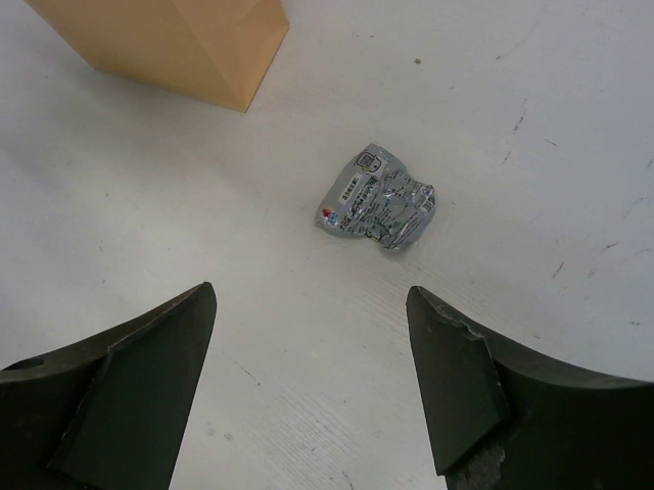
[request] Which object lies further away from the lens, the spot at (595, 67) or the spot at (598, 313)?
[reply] spot at (595, 67)
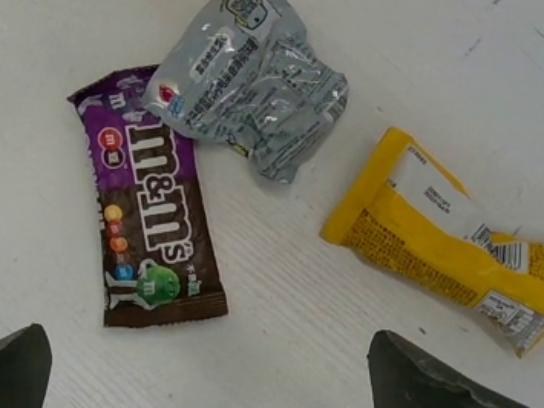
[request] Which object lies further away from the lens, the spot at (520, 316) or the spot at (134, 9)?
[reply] spot at (134, 9)
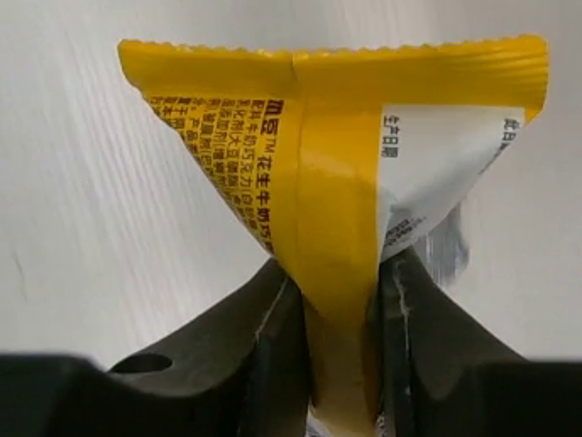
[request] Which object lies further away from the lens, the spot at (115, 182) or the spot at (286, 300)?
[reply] spot at (115, 182)
